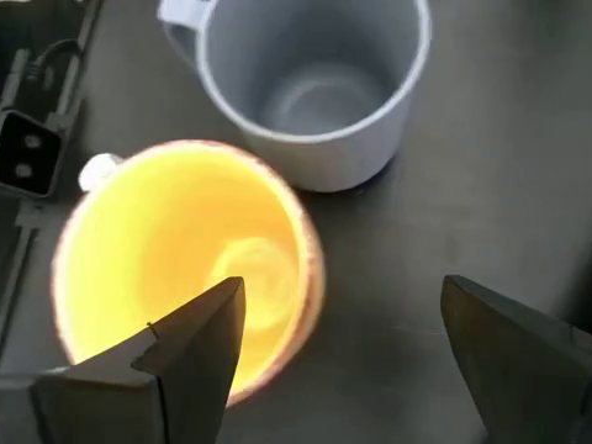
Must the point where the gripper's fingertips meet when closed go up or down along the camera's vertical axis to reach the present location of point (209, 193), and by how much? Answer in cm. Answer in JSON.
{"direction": "up", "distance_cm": 3.0}

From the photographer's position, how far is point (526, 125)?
21.3 cm

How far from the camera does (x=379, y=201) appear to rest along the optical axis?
221 mm

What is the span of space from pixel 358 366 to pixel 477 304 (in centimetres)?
13.4

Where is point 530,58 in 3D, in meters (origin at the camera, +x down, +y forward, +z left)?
(-0.090, 0.217, -0.130)

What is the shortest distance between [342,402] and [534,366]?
154mm

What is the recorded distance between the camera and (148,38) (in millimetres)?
263

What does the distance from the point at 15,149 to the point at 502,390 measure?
0.26m

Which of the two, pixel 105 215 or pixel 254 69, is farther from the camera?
pixel 254 69

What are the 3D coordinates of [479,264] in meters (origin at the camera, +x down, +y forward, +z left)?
(0.022, 0.206, -0.095)

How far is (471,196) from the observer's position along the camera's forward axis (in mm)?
212

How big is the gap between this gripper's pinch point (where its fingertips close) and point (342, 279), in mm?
109

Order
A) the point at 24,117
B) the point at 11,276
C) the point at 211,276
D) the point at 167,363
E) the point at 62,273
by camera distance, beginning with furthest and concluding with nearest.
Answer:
the point at 11,276, the point at 24,117, the point at 211,276, the point at 62,273, the point at 167,363

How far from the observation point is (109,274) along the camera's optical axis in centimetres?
13.9

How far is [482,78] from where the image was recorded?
220mm

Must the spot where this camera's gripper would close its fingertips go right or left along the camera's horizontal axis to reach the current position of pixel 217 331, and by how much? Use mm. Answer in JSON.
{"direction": "left", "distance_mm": 29}

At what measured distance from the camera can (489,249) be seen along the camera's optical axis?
0.676 feet

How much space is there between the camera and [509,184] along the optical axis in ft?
0.69

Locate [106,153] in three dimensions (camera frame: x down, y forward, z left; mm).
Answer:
(-43, 253, 119)

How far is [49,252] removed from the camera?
0.25m

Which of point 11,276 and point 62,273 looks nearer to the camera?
point 62,273

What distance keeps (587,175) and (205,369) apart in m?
0.22

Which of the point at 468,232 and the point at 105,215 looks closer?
the point at 105,215

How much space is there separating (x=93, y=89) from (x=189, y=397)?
0.833ft

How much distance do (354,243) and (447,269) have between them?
50mm

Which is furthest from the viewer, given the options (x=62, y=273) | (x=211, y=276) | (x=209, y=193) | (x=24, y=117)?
(x=24, y=117)

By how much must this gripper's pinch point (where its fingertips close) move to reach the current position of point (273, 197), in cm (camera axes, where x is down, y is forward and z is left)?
(-2.7, 2.6, 2.0)
